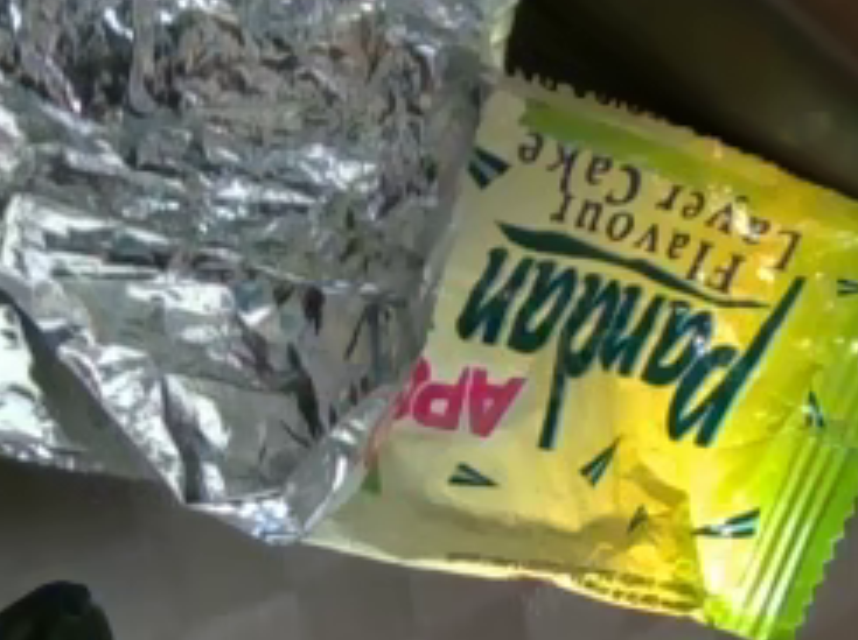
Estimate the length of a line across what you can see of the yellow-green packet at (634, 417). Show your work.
True size ≈ 5.0 cm
Opposite edges: (567, 587), (739, 154)
Size in the image = √((739 − 567)² + (587 − 154)²) = 466 px
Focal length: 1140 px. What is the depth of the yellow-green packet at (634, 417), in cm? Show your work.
Distance from the camera = focal length × true size ÷ size in the image = 1140 × 5.0 ÷ 466 = 12.2 cm
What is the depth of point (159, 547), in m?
0.120
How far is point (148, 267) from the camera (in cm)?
8.4
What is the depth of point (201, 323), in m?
0.087
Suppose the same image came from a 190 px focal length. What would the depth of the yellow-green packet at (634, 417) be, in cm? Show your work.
Distance from the camera = focal length × true size ÷ size in the image = 190 × 5.0 ÷ 466 = 2.0 cm
